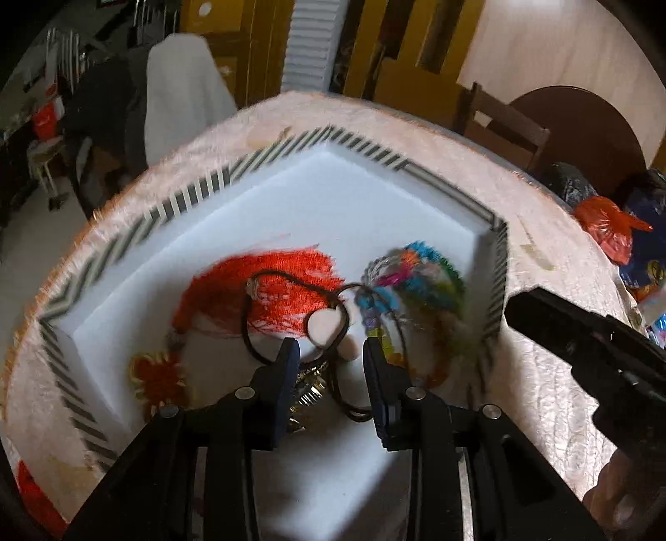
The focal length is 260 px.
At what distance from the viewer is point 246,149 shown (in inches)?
10.49

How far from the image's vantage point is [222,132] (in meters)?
0.287

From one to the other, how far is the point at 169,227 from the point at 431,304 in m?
0.194

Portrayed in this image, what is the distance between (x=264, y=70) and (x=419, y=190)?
1.010 meters

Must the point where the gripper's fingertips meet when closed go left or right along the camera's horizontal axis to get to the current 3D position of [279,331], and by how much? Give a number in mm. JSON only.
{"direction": "left", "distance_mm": 31}

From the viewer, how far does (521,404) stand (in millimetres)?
141

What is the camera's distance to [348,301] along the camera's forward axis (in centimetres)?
16.4

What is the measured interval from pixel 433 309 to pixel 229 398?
0.462 ft

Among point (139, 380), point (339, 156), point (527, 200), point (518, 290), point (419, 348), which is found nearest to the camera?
point (139, 380)

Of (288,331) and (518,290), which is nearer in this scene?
(288,331)

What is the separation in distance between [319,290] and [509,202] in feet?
1.232

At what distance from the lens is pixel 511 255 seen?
247 millimetres

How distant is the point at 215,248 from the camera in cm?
16.9

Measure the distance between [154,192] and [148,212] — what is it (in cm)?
9.5

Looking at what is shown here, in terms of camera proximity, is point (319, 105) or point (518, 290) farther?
point (319, 105)

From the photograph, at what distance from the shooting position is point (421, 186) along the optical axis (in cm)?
23.9

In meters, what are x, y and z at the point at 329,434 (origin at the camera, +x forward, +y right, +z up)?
(0.115, -0.002, -0.080)

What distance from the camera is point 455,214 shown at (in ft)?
0.754

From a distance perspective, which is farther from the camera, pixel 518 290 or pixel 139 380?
pixel 518 290

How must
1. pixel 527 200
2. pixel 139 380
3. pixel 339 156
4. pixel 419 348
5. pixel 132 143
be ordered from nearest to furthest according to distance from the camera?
pixel 139 380 → pixel 419 348 → pixel 339 156 → pixel 527 200 → pixel 132 143

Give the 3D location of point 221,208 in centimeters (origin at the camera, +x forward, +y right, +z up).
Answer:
(18.4, -8.9, 5.7)

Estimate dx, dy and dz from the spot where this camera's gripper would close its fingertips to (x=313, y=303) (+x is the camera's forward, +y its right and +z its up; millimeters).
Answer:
(26, -12, 20)

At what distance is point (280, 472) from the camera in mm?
98

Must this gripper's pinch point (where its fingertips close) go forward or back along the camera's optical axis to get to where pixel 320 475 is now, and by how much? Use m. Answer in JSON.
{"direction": "back", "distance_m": 0.030}

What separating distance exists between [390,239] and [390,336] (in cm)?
8.9

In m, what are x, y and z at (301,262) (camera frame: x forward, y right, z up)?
(0.174, -0.022, 0.012)

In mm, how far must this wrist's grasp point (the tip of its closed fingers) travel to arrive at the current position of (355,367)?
22
